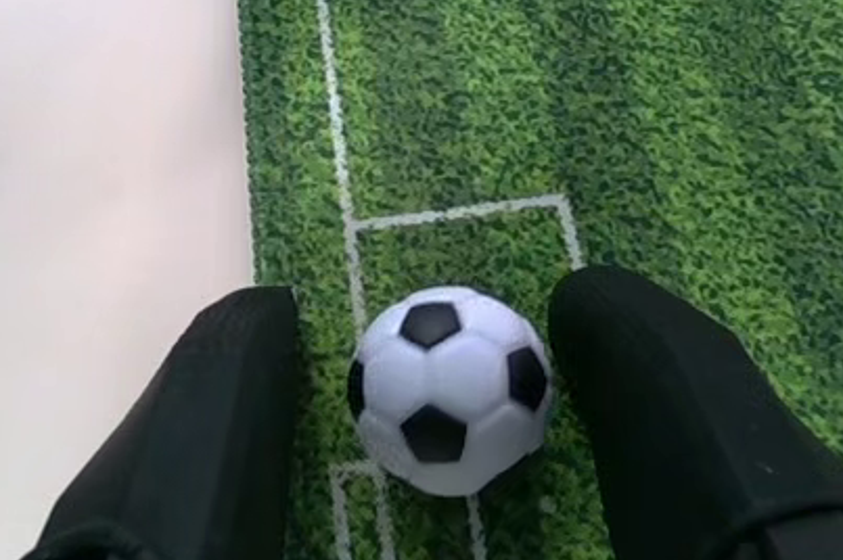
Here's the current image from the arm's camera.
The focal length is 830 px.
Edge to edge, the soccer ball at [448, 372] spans 2.1 cm.
